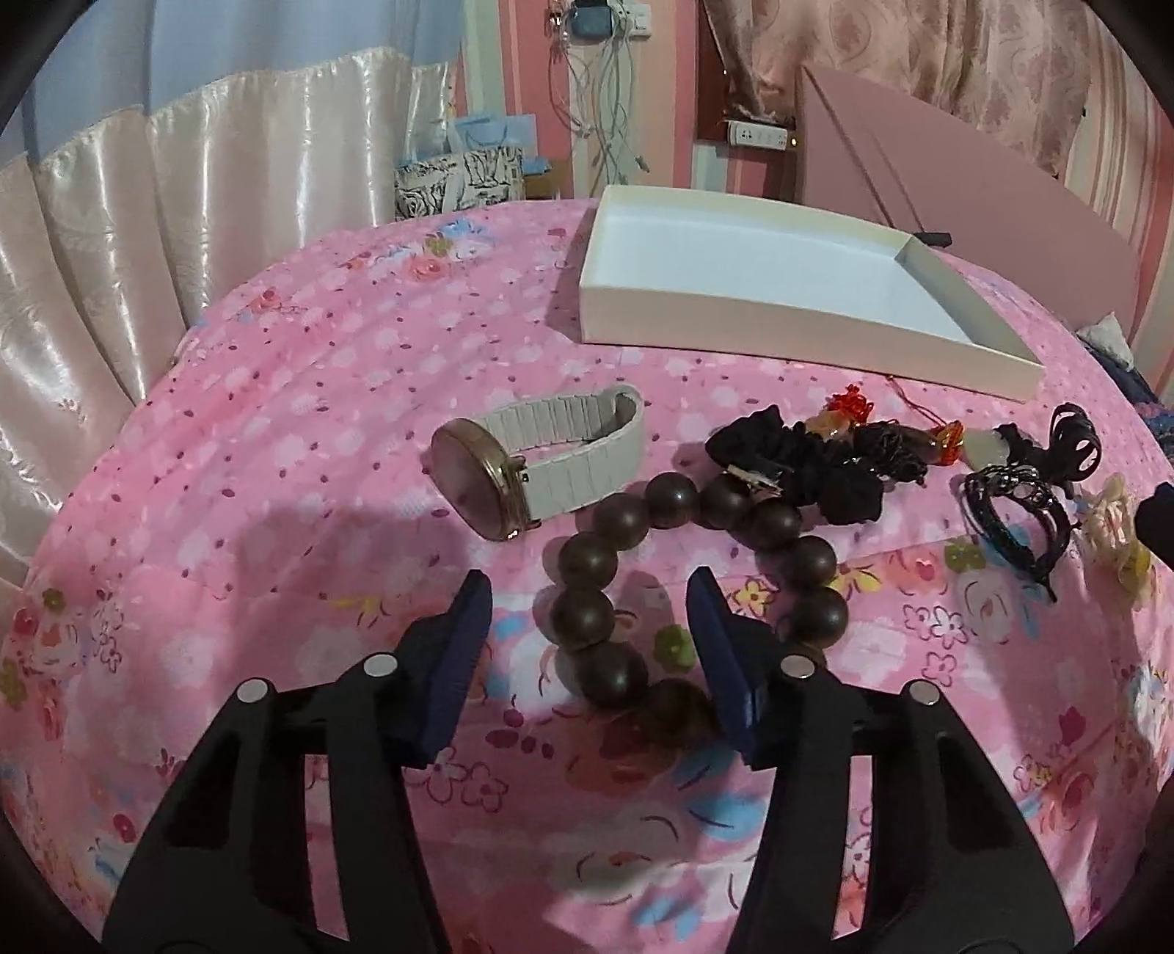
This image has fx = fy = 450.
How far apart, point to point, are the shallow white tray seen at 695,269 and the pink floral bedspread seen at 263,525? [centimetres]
It comes to 30.3 centimetres.
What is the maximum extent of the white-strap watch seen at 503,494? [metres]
I'd put the white-strap watch seen at 503,494 at 0.076 metres.
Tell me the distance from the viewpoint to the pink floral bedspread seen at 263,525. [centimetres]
Roughly 15.0 centimetres.
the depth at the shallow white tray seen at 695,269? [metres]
I'd estimate 0.294 metres.
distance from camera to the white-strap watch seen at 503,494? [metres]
0.134 metres from the camera.
